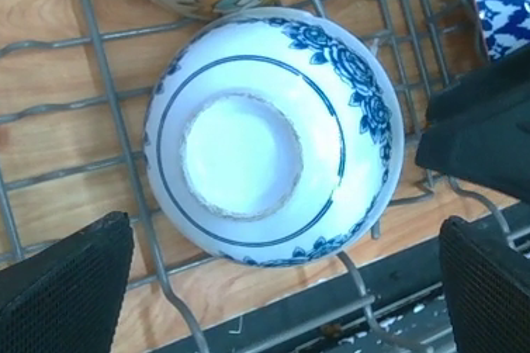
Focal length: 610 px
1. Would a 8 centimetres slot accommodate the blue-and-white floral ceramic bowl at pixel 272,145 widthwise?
No
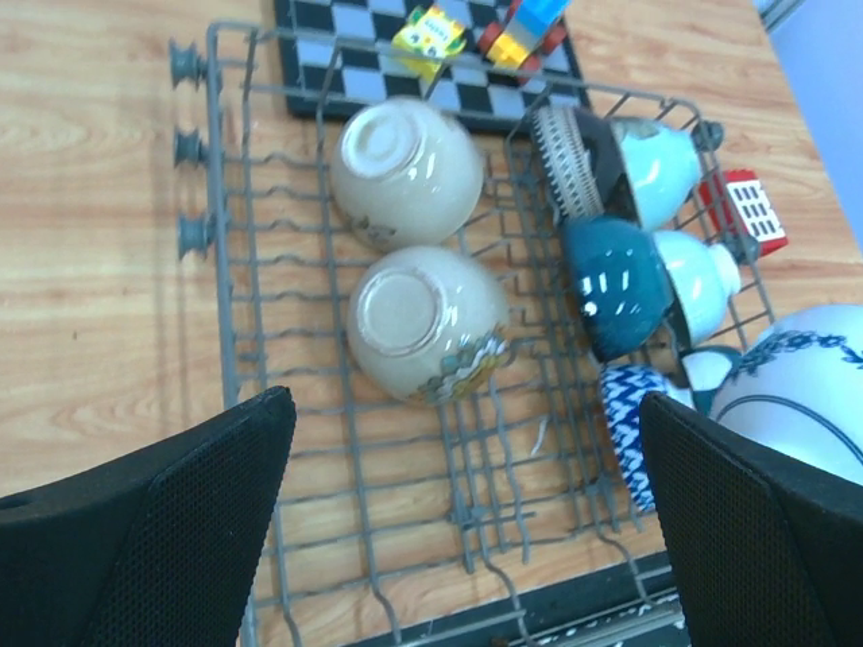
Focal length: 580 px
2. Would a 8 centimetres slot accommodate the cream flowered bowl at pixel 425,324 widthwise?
No
